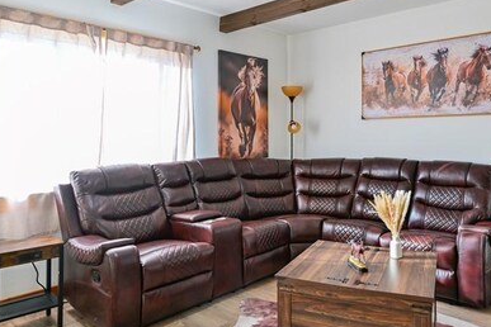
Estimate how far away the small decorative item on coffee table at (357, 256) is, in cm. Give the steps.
Edges: (355, 240), (360, 272)
Real size: about 19.5 cm
Size in the image = sqrt((360 - 355)^2 + (272 - 240)^2) = 32 px
Focal length: about 400 px
Depth = focal length * real size / size in the image = 400 * 19.5 / 32 = 243.8 cm
